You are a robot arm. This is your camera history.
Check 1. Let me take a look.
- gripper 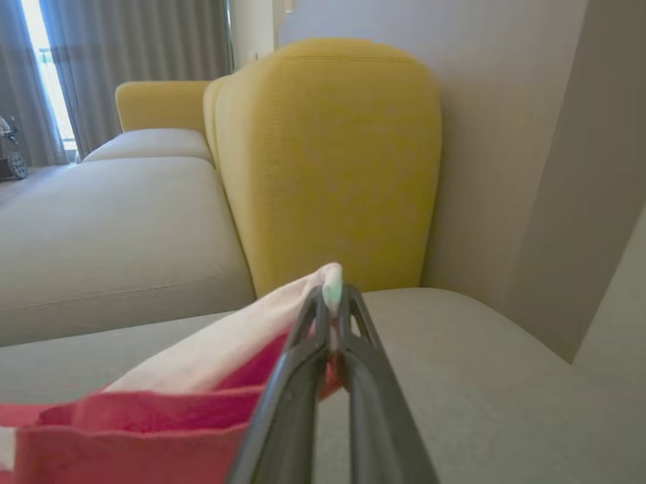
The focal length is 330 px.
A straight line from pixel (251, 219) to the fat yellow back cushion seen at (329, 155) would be 16.0 centimeters long.
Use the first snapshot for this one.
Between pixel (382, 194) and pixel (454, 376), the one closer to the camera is pixel (454, 376).
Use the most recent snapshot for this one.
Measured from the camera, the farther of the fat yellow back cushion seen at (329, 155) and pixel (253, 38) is pixel (253, 38).
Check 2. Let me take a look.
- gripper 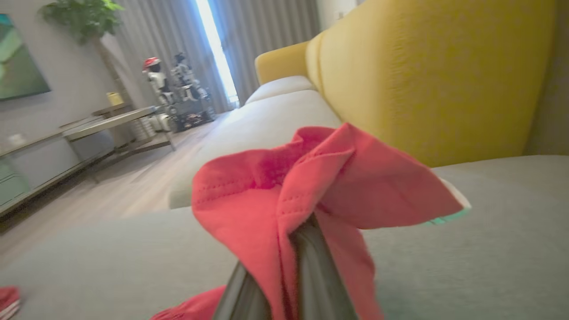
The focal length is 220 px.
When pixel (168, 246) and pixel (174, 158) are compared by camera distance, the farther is pixel (174, 158).
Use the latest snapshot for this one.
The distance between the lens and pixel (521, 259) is 17.8 centimeters.
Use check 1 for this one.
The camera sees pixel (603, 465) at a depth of 21.4 centimeters.
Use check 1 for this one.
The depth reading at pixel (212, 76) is 331.7 centimeters.
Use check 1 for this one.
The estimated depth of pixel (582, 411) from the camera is 26.0 centimeters.
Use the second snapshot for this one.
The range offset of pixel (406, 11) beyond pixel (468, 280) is 18.6 centimeters.
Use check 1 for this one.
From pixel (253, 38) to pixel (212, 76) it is 141.2 centimeters.
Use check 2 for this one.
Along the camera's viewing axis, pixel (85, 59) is 257.9 centimeters out.
